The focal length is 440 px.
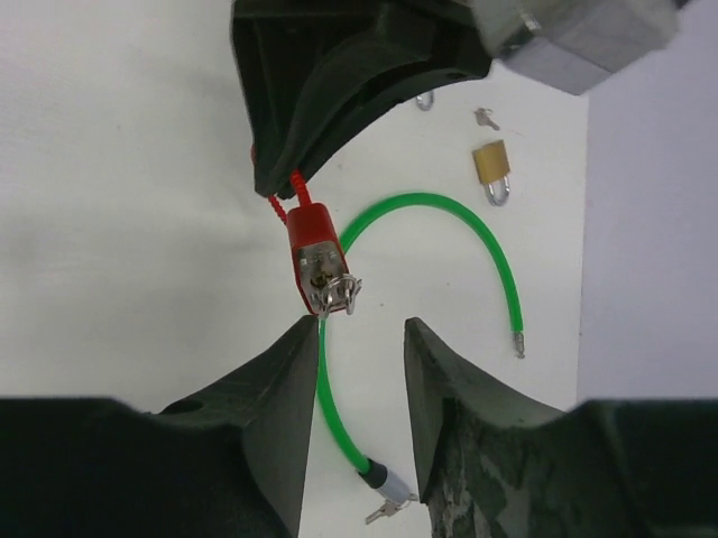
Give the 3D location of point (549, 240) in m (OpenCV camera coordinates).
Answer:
(0.248, -0.045, 0.582)

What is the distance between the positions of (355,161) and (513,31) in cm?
30.5

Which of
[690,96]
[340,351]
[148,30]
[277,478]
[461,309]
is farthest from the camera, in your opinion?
[690,96]

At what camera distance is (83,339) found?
25.8 centimetres

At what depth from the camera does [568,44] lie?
0.087 meters

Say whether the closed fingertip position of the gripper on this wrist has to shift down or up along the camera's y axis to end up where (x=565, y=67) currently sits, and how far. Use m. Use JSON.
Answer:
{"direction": "up", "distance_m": 0.064}

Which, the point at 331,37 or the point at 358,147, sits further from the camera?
the point at 358,147

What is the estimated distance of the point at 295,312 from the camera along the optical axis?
13.63 inches

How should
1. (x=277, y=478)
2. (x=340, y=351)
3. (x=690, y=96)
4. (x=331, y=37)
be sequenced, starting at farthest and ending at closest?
(x=690, y=96), (x=340, y=351), (x=331, y=37), (x=277, y=478)

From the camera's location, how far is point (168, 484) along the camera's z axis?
45 mm

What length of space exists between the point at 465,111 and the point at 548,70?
407 mm

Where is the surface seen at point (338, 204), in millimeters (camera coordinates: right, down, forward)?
(-21, -59, 371)

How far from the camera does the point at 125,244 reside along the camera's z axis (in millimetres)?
272

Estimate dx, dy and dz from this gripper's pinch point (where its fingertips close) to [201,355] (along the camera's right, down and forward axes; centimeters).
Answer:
(-11.1, 3.8, 15.2)

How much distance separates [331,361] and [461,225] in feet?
0.685

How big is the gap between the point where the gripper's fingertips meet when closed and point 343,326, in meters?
0.228

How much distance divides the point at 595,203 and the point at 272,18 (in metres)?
0.624

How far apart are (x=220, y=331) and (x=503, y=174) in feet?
1.154

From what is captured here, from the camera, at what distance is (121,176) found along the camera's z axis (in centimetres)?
27.0

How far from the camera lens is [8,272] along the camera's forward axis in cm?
23.7

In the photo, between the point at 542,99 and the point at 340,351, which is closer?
the point at 340,351

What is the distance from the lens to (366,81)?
0.151 m

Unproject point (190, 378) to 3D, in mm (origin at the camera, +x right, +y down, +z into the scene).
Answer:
(-117, 71, 297)

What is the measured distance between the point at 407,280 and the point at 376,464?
168 mm

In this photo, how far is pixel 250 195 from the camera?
1.058 ft

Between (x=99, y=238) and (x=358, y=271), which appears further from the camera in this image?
(x=358, y=271)

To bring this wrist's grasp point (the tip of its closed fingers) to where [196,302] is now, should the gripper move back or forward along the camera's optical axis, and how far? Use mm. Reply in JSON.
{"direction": "forward", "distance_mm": 150}
